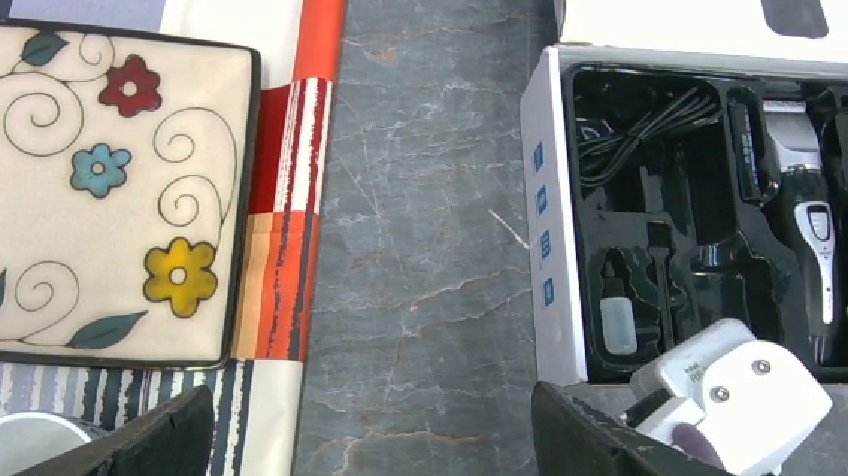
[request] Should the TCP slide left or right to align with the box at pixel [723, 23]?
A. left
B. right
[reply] B.
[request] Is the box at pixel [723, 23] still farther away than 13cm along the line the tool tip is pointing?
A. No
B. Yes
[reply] B.
